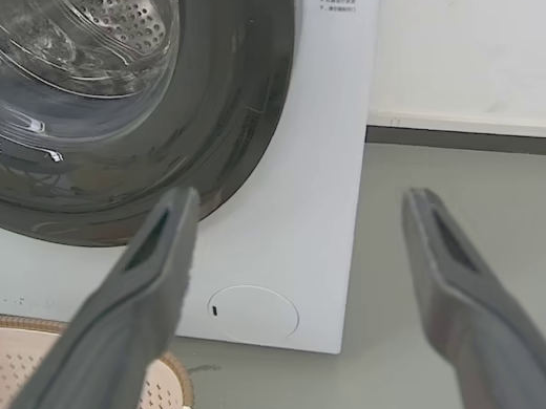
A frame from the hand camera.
The point at 541,129 and the point at 64,101 differ in depth, and the closer of them is the point at 64,101.
The point at 434,69 and the point at 473,301 differ in depth, and the closer of them is the point at 473,301.
The point at 148,135 and the point at 461,12 differ in depth, and the closer of them is the point at 148,135.
The straight-line distance between the point at 541,129 and the point at 473,301 is 1129 mm.
The Euclidean distance from the point at 434,69 to the point at 148,135 measures 744 mm.
The picture puts the point at 169,390 at a depth of 548 mm.
